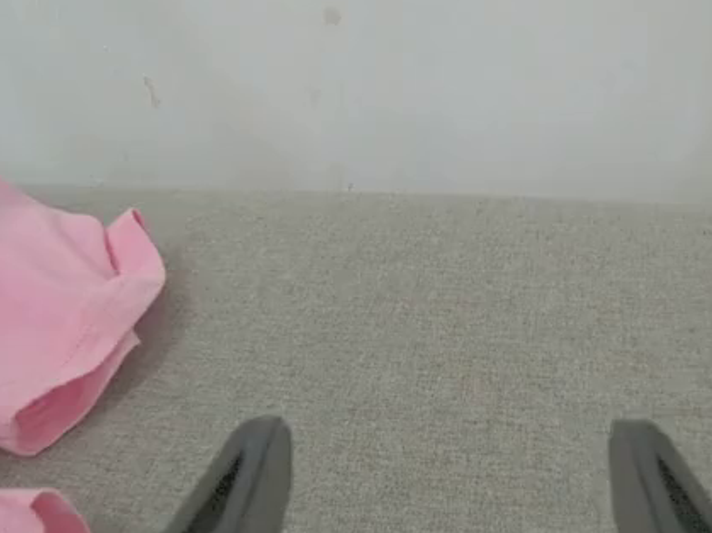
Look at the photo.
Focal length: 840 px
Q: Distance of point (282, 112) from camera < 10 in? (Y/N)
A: N
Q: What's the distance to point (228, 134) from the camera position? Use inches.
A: 22.1 in
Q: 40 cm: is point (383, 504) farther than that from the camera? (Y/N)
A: N
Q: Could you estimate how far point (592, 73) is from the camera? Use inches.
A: 18.8 in
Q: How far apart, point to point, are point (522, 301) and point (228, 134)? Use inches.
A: 12.0 in
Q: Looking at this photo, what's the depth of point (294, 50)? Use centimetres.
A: 51.6 cm
